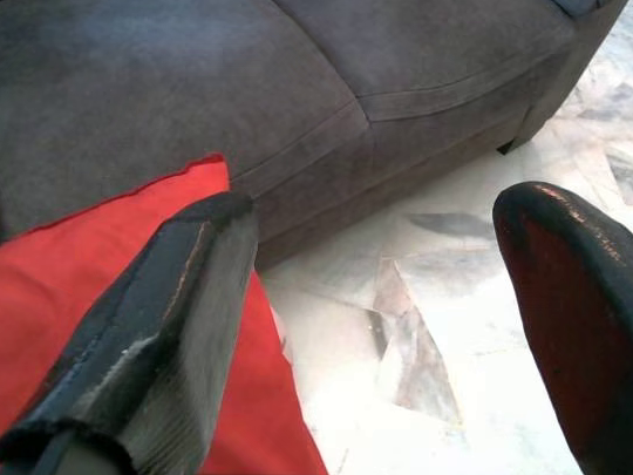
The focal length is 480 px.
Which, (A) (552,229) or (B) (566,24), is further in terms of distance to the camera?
(B) (566,24)

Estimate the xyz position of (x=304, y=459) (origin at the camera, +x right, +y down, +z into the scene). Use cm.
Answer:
(-1.5, 27.5, 60.1)

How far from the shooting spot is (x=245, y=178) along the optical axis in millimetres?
624

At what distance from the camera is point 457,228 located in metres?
1.05

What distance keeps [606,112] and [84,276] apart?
4.752 feet

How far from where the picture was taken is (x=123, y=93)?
601mm

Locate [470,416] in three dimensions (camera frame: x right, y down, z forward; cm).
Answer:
(26.6, 30.8, 81.6)

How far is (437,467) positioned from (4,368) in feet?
2.07

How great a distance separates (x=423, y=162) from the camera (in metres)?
0.87

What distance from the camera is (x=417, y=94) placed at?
0.72 meters

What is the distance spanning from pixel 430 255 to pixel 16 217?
752 mm

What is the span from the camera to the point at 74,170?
54.6 cm

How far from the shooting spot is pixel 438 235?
1.04 m

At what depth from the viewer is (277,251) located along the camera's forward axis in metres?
0.82

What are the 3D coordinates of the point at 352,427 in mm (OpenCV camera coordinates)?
(61, 316, 801)

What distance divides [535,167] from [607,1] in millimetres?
436

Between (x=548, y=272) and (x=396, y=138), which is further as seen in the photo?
(x=396, y=138)

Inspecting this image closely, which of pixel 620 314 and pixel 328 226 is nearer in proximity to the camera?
pixel 620 314

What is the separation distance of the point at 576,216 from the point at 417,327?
34.07 inches

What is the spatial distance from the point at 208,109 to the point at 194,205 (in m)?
0.56

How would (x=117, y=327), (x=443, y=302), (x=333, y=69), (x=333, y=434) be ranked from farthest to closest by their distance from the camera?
(x=443, y=302) > (x=333, y=434) > (x=333, y=69) > (x=117, y=327)

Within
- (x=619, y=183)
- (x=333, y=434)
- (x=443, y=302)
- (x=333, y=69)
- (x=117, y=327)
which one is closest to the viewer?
(x=117, y=327)

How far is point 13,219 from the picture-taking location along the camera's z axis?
1.685 ft
